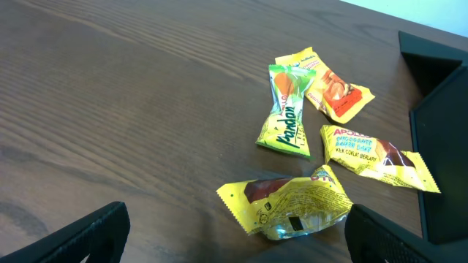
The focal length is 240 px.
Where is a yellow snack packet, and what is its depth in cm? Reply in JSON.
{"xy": [283, 207], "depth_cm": 18.1}
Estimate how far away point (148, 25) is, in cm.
35.9
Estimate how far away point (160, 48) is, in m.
0.330
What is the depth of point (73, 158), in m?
0.217
